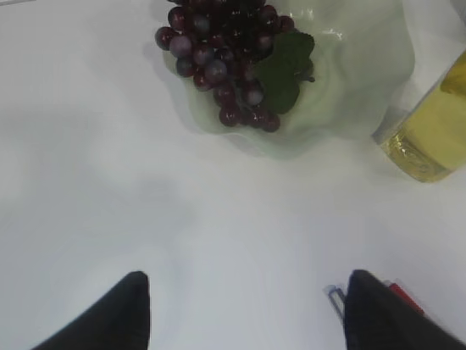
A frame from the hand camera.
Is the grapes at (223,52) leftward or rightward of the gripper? left
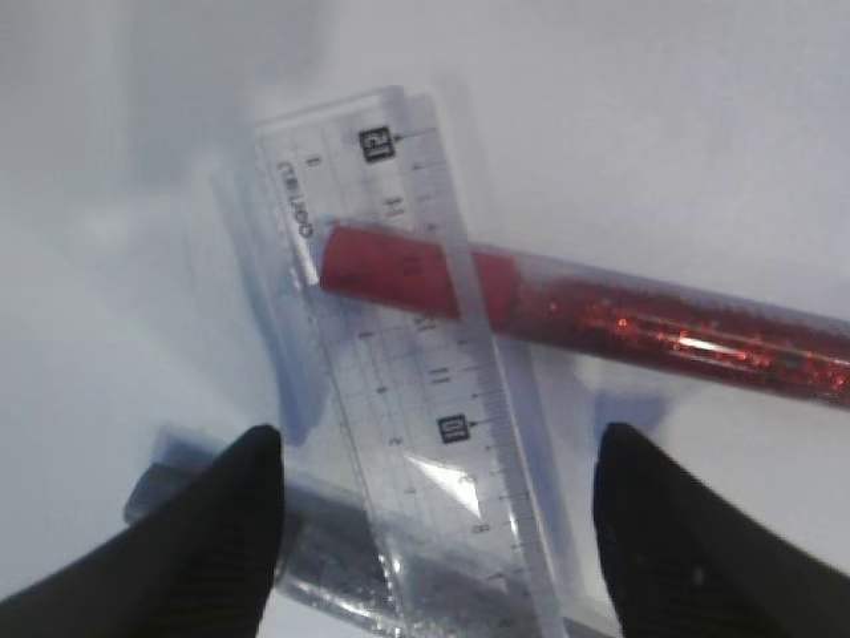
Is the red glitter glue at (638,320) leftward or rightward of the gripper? right
